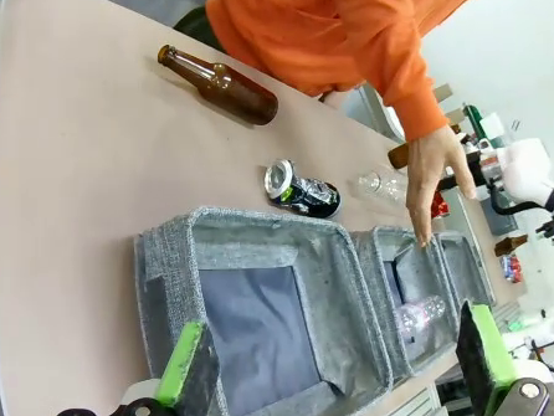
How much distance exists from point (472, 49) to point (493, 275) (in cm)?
209.7

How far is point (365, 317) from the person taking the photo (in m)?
0.55

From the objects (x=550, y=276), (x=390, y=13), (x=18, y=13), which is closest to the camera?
(x=18, y=13)

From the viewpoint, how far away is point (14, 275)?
312 millimetres

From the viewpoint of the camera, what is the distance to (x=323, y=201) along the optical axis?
2.139 ft

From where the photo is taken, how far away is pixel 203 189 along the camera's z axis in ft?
1.73

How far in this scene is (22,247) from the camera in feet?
1.07

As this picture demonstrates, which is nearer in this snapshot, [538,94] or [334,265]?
[334,265]

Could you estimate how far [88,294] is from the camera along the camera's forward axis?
35.9 cm

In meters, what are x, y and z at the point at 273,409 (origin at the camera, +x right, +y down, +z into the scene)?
(-0.002, 0.219, 0.457)

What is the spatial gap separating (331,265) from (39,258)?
36.5 cm

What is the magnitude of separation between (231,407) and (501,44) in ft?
11.79

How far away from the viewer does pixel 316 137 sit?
82.4 centimetres

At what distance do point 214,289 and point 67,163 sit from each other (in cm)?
19.6

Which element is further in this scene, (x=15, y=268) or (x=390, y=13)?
(x=390, y=13)

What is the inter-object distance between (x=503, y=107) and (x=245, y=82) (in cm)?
342.4

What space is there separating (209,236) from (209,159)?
0.458 feet

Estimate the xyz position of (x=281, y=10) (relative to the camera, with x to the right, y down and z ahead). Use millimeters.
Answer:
(10, -337, 719)

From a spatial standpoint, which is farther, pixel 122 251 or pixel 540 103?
pixel 540 103

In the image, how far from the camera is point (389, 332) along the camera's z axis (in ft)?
1.88

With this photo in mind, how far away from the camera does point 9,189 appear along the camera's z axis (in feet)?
1.10

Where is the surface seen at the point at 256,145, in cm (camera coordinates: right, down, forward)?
(-3.0, -9.1, 65.4)

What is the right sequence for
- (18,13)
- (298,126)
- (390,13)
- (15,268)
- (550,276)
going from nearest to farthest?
(15,268), (18,13), (390,13), (298,126), (550,276)
